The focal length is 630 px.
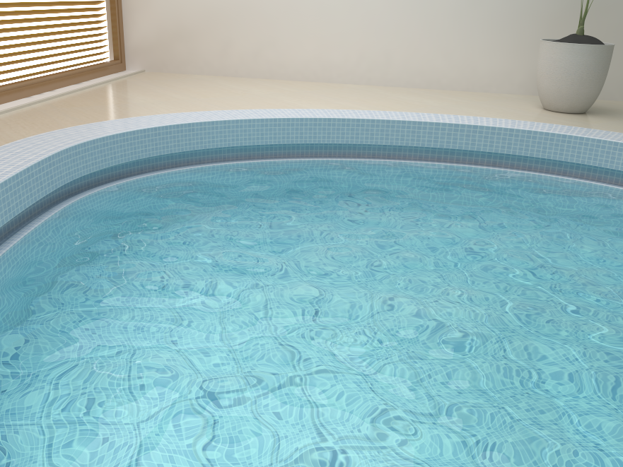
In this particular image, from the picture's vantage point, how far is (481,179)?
4574 mm

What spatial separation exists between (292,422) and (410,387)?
443 millimetres

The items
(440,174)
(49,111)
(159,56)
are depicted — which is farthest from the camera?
(159,56)

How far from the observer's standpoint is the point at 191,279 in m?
2.84

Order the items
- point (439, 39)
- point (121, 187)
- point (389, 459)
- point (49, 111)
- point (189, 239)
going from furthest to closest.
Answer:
1. point (439, 39)
2. point (49, 111)
3. point (121, 187)
4. point (189, 239)
5. point (389, 459)

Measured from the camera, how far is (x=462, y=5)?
22.0 ft

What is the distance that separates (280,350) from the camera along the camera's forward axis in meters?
2.31

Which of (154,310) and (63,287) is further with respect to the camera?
(63,287)

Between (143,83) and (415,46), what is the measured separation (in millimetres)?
2970

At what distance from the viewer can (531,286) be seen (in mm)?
2901

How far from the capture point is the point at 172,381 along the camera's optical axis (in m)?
2.10

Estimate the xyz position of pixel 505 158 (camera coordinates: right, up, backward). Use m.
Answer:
(1.53, 0.59, -4.91)

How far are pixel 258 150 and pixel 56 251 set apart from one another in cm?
211

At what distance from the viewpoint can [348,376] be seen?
7.10 ft

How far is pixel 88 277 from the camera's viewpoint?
9.23ft

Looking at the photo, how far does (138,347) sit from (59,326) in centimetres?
36

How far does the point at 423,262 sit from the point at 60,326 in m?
1.69

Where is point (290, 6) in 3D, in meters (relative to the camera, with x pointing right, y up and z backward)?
(-0.24, 2.53, -6.95)

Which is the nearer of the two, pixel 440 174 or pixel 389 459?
pixel 389 459

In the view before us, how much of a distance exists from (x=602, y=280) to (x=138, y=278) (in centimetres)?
218

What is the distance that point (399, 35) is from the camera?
6.91 m

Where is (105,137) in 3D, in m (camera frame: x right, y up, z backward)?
(-1.29, 0.60, -3.94)

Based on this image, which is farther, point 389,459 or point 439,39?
point 439,39
